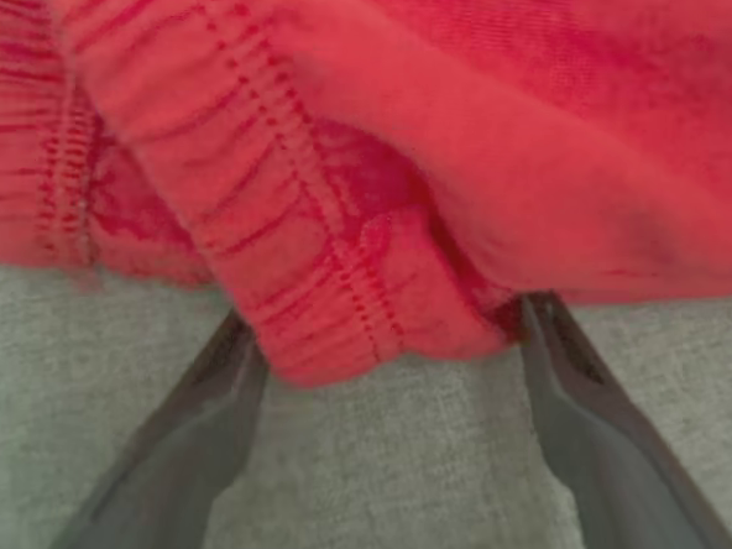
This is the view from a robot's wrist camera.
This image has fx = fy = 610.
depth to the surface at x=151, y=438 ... 73 millimeters.
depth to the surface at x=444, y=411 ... 97 millimeters.
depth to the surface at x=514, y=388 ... 99 millimeters.
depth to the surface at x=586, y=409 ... 76 millimeters.
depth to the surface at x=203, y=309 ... 98 millimeters.
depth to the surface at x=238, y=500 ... 91 millimeters.
